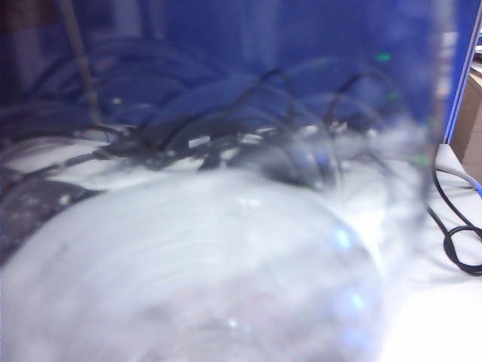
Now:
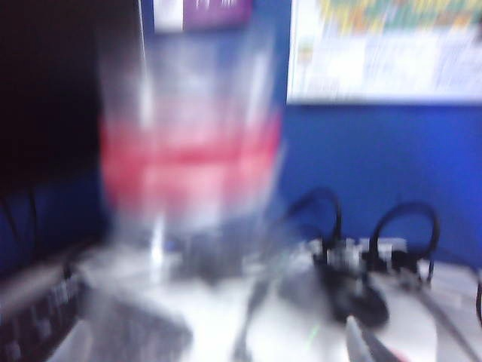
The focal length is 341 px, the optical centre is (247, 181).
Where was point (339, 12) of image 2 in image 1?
out of view
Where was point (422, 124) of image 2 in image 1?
out of view
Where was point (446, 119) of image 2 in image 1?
out of view
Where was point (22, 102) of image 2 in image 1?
out of view
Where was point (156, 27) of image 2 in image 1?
out of view
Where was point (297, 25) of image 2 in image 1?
out of view
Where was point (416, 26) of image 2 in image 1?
out of view
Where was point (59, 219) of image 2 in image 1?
out of view
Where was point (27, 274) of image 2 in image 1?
out of view
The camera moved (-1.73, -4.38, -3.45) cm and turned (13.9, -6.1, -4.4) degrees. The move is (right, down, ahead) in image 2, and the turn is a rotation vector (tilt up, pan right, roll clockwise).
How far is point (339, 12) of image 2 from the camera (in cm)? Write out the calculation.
Match in image 1: out of view, so can't triangulate
Depth ≈ 47.7 cm
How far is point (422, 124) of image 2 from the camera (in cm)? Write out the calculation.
Match in image 1: out of view, so can't triangulate
Depth ≈ 44.5 cm
